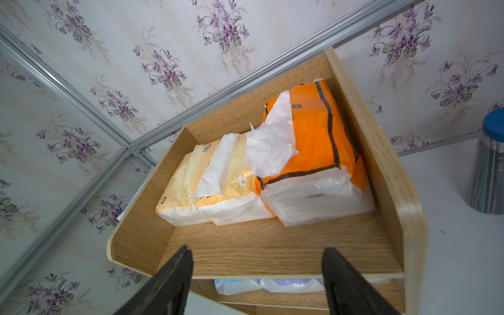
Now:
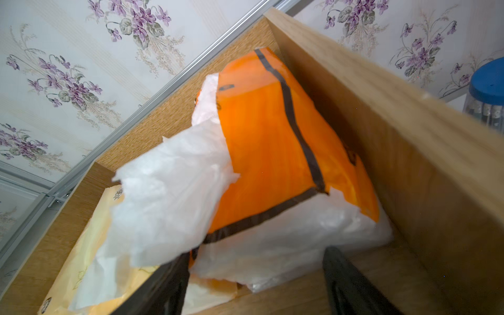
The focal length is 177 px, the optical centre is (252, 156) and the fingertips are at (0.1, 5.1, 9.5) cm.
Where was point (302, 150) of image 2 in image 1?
[332, 147]
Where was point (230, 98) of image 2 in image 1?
[299, 113]
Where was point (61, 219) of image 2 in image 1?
[168, 157]
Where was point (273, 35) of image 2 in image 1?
[328, 66]
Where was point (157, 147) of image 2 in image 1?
[262, 128]
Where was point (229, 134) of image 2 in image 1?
[296, 131]
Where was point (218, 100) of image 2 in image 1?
[293, 113]
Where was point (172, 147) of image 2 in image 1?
[270, 130]
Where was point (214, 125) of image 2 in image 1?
[289, 125]
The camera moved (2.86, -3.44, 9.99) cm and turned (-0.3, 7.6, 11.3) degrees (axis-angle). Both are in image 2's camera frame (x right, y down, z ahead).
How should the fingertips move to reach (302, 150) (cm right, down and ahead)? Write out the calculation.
Match in image 1: (332, 147)
Lens distortion: small, but non-square pixels can throw off triangulation
Estimated depth: about 8.6 cm
Right of the camera = (x - centre x) * depth / focal length = (302 - 252) * 8.6 / 177 = 2.4 cm
Down from the camera = (y - centre y) * depth / focal length = (150 - 156) * 8.6 / 177 = -0.3 cm
From the fingertips = (right, down, depth) - fingertips = (2.4, -0.3, 8.6) - (0.1, 5.1, 9.5) = (2.3, -5.4, -0.9) cm
Between the fingers? no
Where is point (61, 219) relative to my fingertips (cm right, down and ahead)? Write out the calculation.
Match in image 1: (168, 157)
Lens distortion: small
Corrected for the turn = (168, 157) rotated by (0.3, -7.6, -11.3) degrees = (139, 176)
Parallax in x = 139 - 61 = 78 px
Pixels from centre = 139 - 252 = -113 px
Depth = (focal length * move right - pixels from centre * move ahead) / parallax = (177 * 2.86 - (-113) * 9.99) / 78 = (506.22 - (-1128.87)) / 78 = 1635.09 / 78 = 21.0 cm
Right of the camera: about -22.8 cm
Down from the camera: about 7.0 cm
From the fingertips = (right, down, depth) - fingertips = (-22.8, 7.0, 21.0) - (0.1, 5.1, 9.5) = (-22.9, 1.9, 11.5) cm
Between the fingers? no
